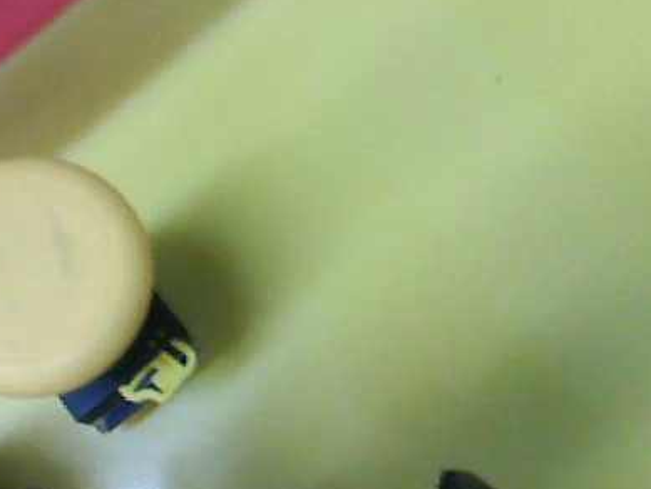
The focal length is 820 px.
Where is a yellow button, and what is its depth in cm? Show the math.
Position in the image: (30, 260)
Edges: (31, 159), (31, 396)
Apparent span = 396 - 159 = 237 px
Real span ≈ 3.8 cm
Distance = focal length × real span / apparent span = 820 × 3.8 / 237 = 13.1 cm
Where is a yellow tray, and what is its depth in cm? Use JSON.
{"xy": [451, 181], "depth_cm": 20.4}
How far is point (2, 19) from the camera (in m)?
0.183
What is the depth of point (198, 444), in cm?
19.7
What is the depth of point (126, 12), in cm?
19.5
